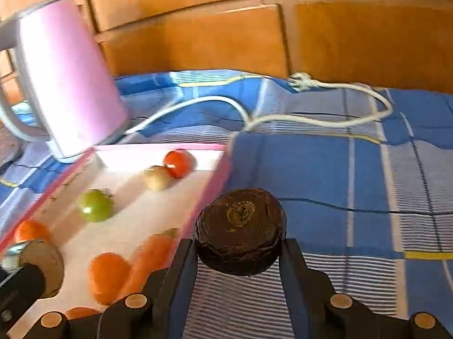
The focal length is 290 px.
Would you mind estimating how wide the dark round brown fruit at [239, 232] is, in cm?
3.8 cm
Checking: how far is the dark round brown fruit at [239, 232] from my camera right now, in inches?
4.6 in
